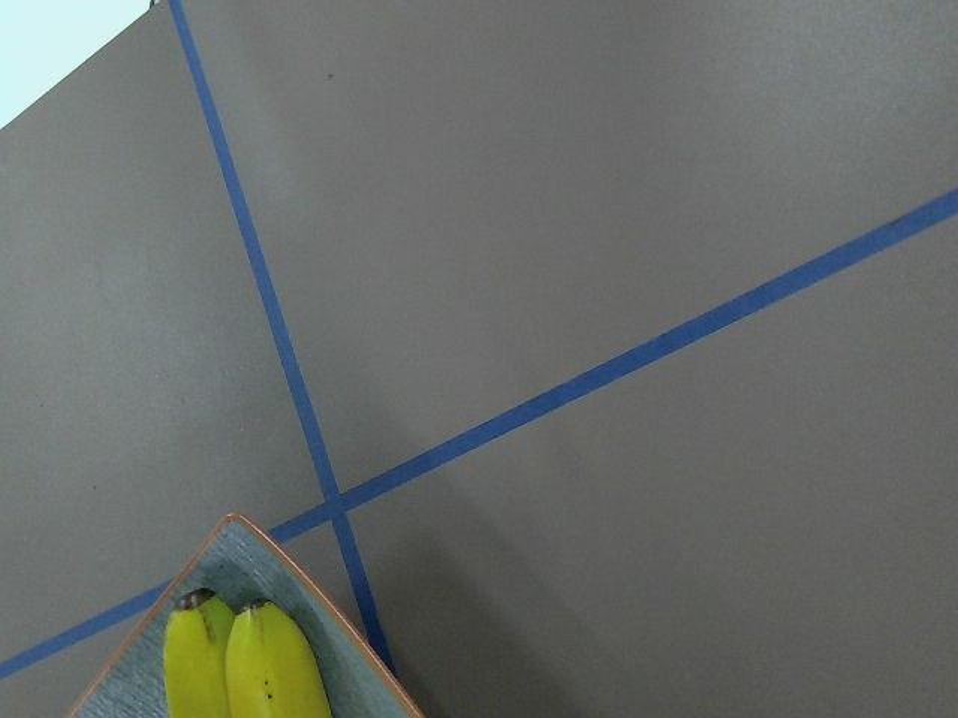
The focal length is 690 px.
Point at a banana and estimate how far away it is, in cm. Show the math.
Position in the image: (201, 620)
Opposite edges: (163, 651), (223, 654)
Size in pixels = √((223 - 163)² + (654 - 651)²) = 60 px
True size ≈ 2.8 cm
Depth = focal length · true size / size in pixels = 690 · 2.8 / 60 = 32.2 cm
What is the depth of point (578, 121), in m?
0.366
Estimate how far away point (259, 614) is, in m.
0.308
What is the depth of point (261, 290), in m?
0.428
